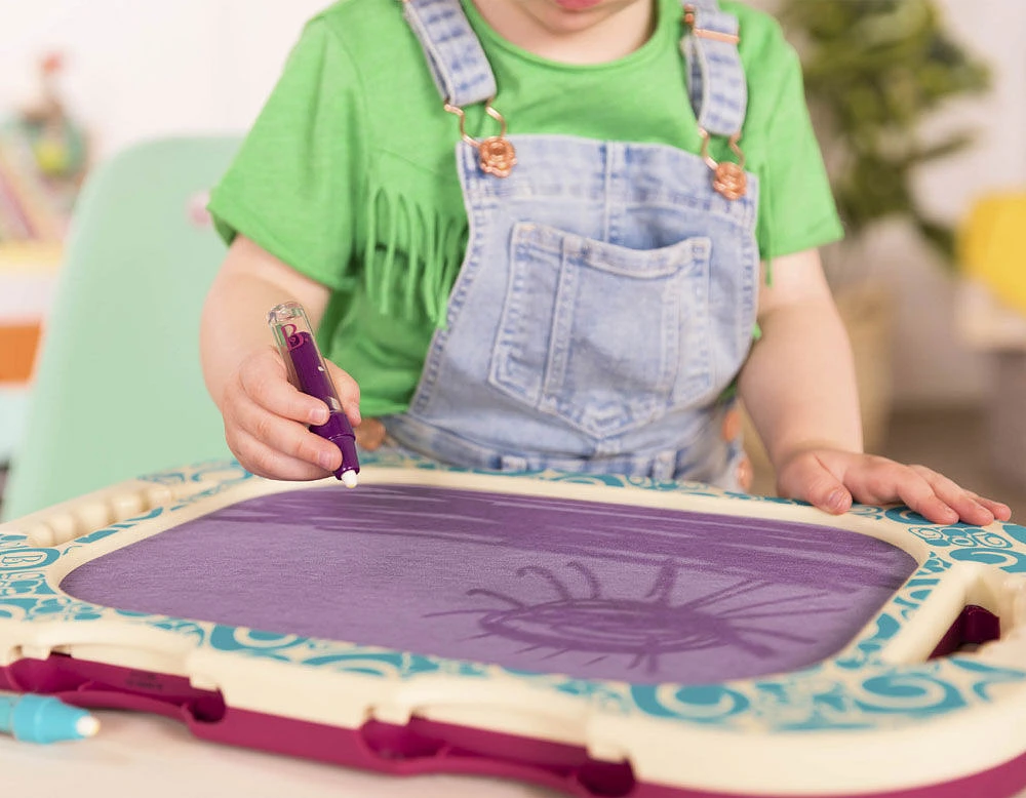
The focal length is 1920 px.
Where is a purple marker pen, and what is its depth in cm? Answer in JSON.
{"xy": [314, 382], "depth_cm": 92.5}
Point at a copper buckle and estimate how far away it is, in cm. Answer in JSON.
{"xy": [489, 146], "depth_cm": 112.4}
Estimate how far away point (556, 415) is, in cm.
116.6
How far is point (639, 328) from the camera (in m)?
1.156
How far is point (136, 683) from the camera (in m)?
0.788
